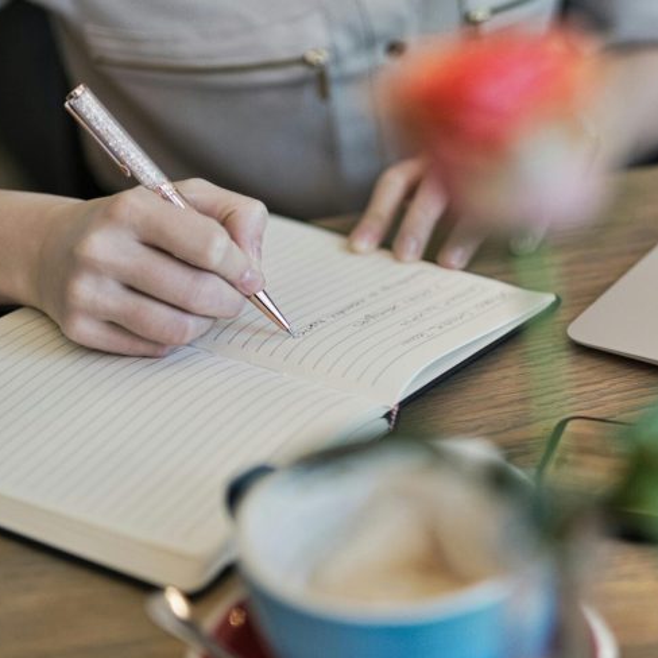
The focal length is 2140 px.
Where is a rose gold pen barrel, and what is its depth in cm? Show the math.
Location: (143, 170)
Edge pixels: (72, 91), (293, 333)
Size in the image = √((293 − 72)² + (333 − 91)²) = 328 px
True size ≈ 14.5 cm
Depth = focal length × true size / size in the image = 2140 × 14.5 / 328 = 94.6 cm
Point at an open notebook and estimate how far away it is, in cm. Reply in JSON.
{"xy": [173, 409], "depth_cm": 90.0}
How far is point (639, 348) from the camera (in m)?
0.952
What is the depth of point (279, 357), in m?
0.942
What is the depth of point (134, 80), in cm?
124.5
